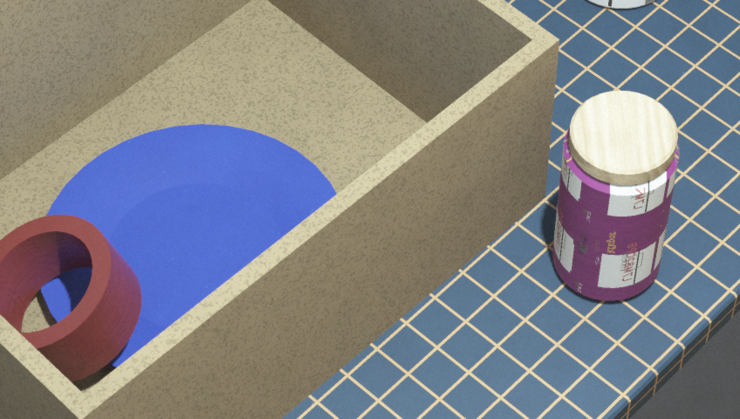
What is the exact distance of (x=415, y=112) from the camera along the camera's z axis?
1.449 metres

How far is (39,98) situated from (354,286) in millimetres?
291

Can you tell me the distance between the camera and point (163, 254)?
1375 millimetres

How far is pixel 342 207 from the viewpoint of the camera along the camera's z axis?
119.4 cm

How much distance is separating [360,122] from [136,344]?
24.9 cm

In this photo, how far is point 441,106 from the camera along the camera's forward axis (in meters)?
1.414

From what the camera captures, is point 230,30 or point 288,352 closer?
point 288,352

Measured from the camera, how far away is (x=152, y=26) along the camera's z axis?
56.94 inches

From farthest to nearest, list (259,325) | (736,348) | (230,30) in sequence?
(736,348) > (230,30) > (259,325)

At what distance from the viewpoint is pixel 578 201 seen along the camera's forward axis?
1276 mm

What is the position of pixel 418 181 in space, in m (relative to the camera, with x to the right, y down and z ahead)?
(0.031, -0.018, 1.242)

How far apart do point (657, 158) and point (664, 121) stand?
3.0cm

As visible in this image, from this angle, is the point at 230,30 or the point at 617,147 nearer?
the point at 617,147

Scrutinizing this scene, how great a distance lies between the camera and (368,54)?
1.451 metres

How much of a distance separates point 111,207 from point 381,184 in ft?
0.878

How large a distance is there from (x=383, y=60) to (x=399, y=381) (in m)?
0.255

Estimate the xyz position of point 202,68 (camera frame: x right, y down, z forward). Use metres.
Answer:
(-0.126, -0.106, 1.481)

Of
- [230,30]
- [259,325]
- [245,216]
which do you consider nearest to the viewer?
[259,325]

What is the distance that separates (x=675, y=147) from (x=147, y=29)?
0.416 metres

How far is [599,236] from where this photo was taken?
50.80 inches

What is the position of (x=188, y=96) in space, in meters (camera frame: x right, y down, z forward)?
(-0.135, -0.084, 1.465)

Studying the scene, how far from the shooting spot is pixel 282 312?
3.975 ft

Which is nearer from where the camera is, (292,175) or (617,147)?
(617,147)
